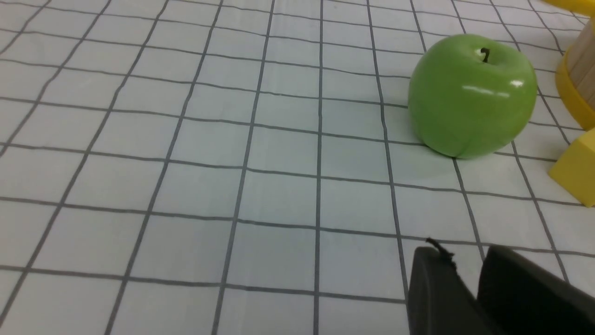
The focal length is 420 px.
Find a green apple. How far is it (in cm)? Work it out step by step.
Pixel: (472, 95)
Endpoints: (410, 78), (529, 117)
Size in pixels = sqrt((529 - 410)**2 + (117 - 78)**2) = 125 px
Real size ~ 7.7 cm
Depth = focal length * real size / size in pixels = 420 * 7.7 / 125 = 25.9 cm
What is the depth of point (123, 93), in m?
0.30
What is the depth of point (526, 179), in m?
0.29
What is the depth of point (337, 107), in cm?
32.0
